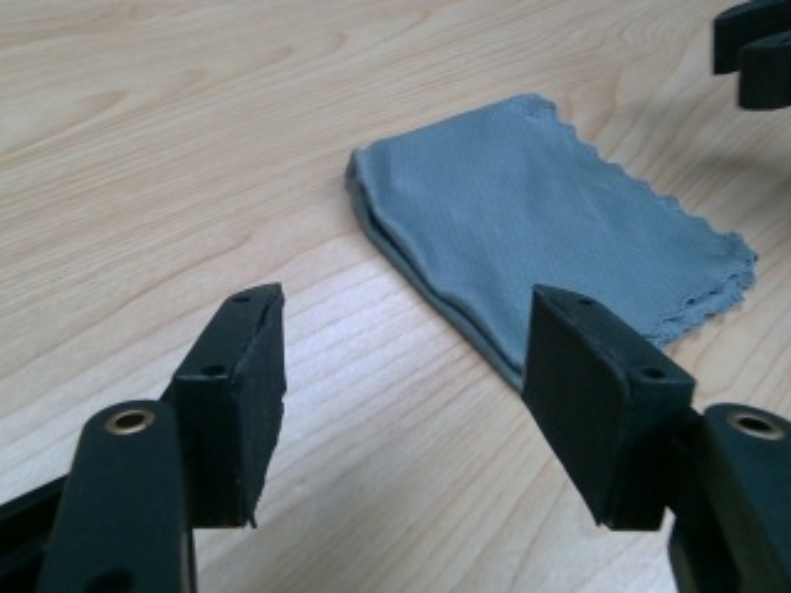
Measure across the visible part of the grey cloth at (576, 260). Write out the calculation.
Actual size ~ 12.1 cm
Endpoints: (441, 122), (658, 345)
Size in the image = sqrt((658 - 441)**2 + (345 - 122)**2) = 311 px
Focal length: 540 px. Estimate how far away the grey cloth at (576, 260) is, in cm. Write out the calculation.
Depth = focal length * actual size / size in the image = 540 * 12.1 / 311 = 21.0 cm
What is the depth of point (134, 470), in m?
0.058
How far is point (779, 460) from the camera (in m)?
0.058
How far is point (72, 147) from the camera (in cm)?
19.3
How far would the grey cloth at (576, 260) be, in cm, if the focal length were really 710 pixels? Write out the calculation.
Depth = focal length * actual size / size in the image = 710 * 12.1 / 311 = 27.6 cm
